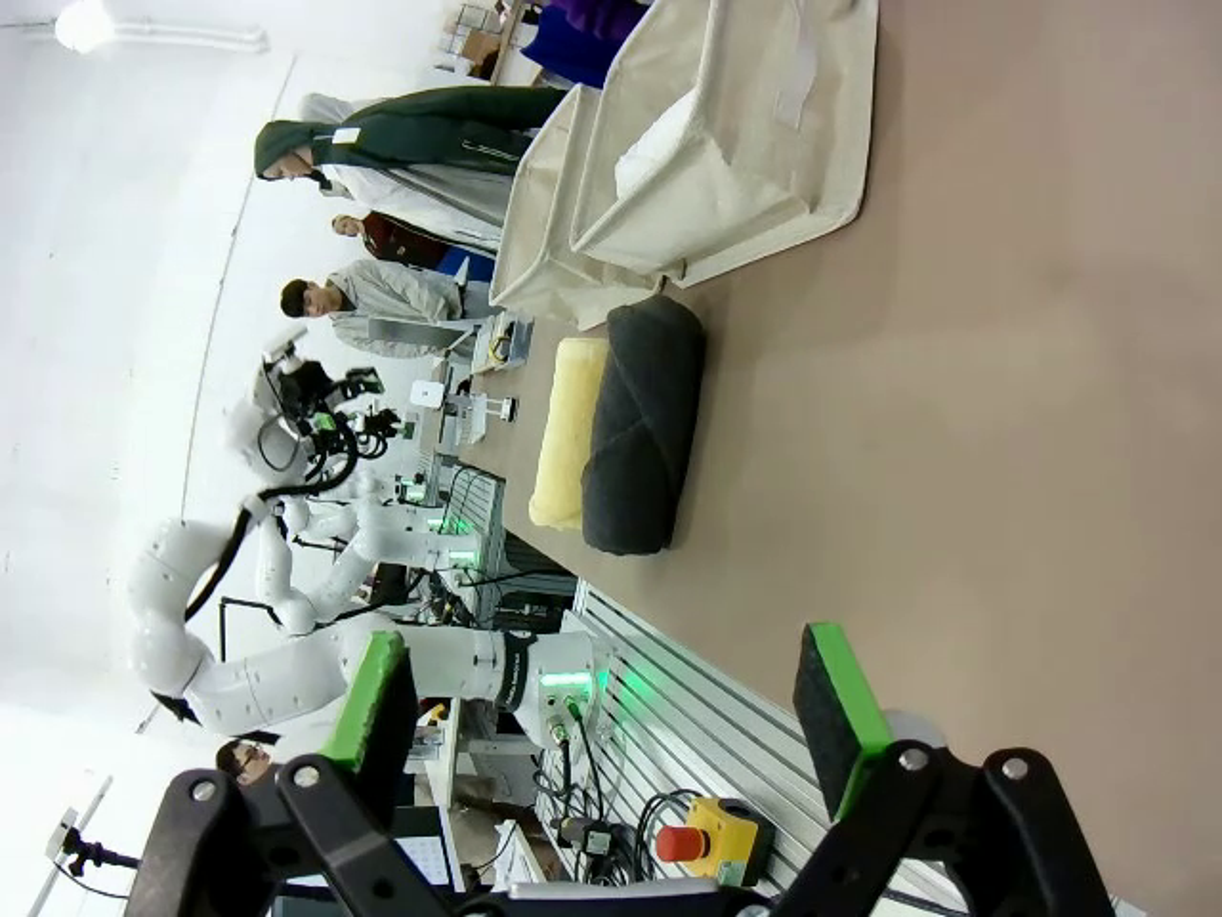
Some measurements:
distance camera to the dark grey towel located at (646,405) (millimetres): 563
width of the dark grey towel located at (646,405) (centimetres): 8.4
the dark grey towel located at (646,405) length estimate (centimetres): 21.7
